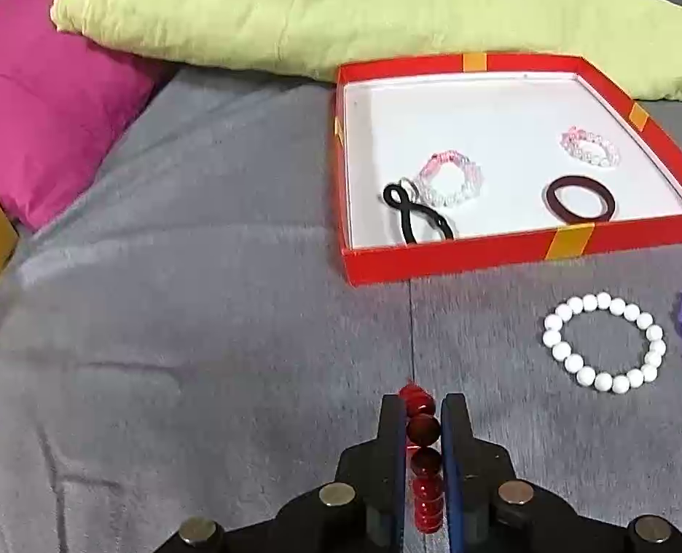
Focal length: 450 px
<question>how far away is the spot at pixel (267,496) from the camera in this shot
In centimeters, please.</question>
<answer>I'd say 18.4 cm.</answer>
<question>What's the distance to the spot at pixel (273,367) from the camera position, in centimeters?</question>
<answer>Its depth is about 22.9 cm.</answer>
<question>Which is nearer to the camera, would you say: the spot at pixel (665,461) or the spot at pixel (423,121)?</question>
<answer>I'd say the spot at pixel (665,461).</answer>
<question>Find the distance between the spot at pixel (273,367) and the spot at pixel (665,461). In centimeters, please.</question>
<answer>20.5 cm</answer>
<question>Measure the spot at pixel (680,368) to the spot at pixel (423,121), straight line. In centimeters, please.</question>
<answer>Around 28.4 cm.</answer>
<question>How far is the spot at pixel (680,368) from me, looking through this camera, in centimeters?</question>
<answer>18.5 cm, roughly.</answer>
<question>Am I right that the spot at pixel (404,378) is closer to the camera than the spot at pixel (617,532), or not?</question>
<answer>no</answer>
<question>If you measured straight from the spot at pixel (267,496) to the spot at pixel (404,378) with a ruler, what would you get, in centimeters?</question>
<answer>Best guess: 8.8 cm.</answer>
